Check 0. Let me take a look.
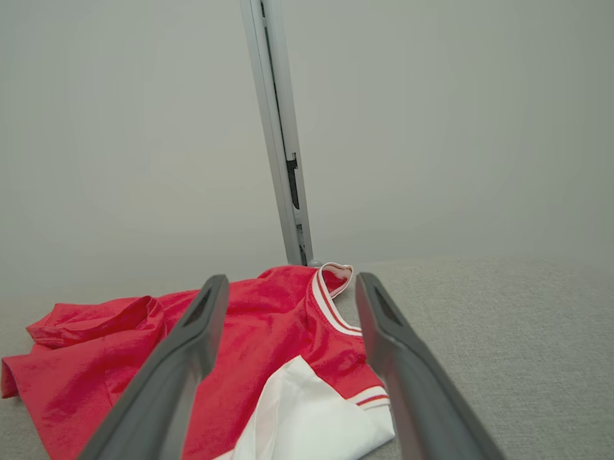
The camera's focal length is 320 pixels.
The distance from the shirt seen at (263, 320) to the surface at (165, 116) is 21.7 inches.
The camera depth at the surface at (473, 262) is 17.7 inches.
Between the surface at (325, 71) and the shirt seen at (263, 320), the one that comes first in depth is the shirt seen at (263, 320).
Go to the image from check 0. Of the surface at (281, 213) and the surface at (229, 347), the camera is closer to the surface at (229, 347).
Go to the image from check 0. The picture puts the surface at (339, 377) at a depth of 10.4 inches.
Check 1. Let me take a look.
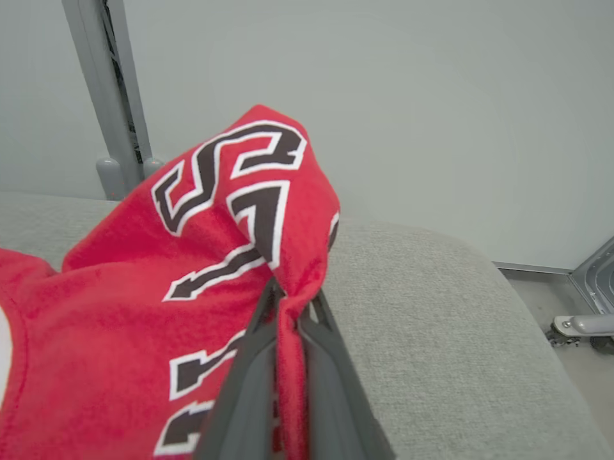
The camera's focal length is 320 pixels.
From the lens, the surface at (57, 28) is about 14.2 inches away.
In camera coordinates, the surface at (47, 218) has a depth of 9.8 inches.
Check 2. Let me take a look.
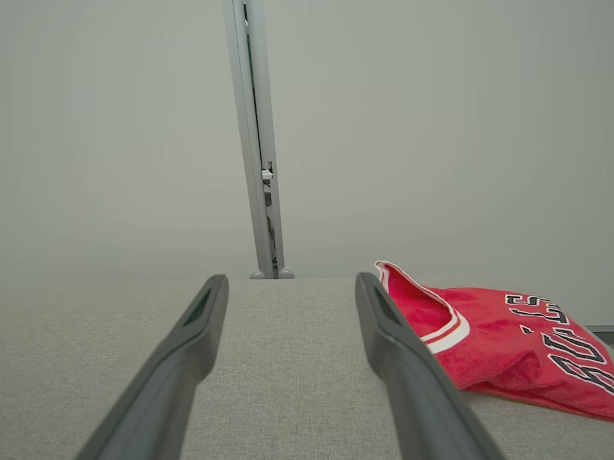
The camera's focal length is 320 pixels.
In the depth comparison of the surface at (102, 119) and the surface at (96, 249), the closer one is the surface at (102, 119).
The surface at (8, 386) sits 11.3 inches from the camera.
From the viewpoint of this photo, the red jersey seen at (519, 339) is 11.4 inches away.
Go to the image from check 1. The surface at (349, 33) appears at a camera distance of 16.0 inches.
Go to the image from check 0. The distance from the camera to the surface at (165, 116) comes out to 26.2 inches.
